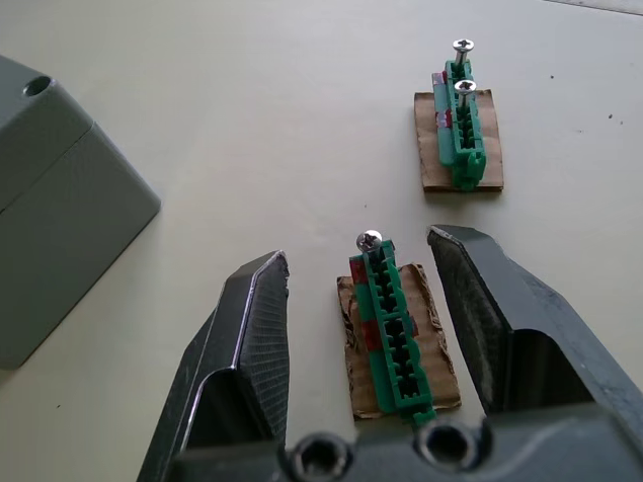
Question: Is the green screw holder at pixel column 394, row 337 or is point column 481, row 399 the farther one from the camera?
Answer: green screw holder at pixel column 394, row 337

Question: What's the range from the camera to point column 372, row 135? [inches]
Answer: 6.1

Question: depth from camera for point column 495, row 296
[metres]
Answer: 0.066

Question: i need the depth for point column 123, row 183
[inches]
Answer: 5.4

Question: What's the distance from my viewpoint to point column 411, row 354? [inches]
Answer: 4.1

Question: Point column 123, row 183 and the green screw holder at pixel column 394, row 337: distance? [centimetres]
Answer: 10.4

